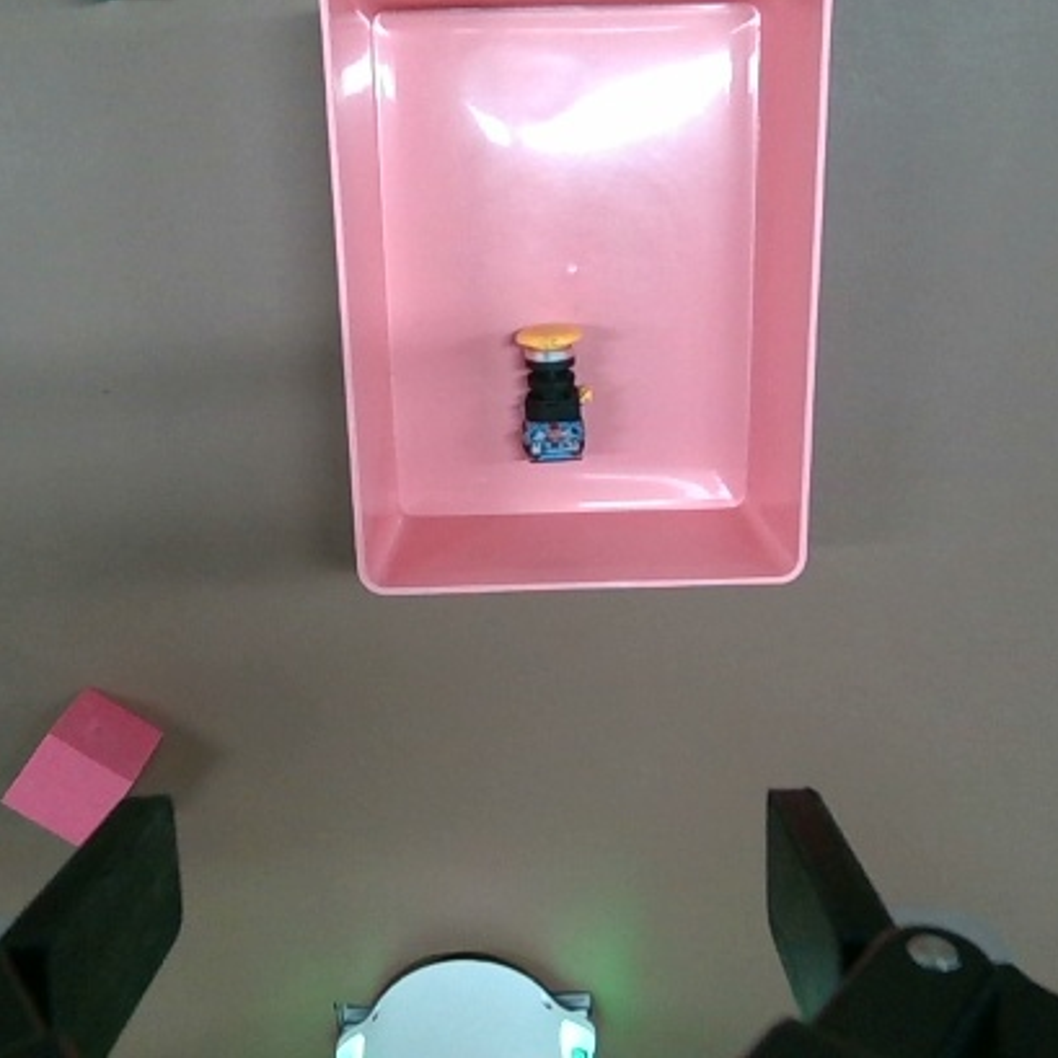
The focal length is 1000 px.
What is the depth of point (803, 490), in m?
0.529
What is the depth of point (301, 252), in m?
0.590
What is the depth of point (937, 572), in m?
0.648
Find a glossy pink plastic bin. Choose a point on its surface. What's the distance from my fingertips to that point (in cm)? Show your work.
Where the fingertips would meet: pixel (472, 805), depth ≈ 16.4 cm
Glossy pink plastic bin: pixel (580, 128), depth ≈ 57.3 cm
Forward = object depth - fingertip depth = 57.3 - 16.4 = 40.9 cm
Right of the fingertips ≈ 3.5 cm
Down from the fingertips ≈ -23.9 cm
Distance = √(forward² + right² + down²) = √(40.9² + 3.5² + (-23.9)²) = 47.5 cm
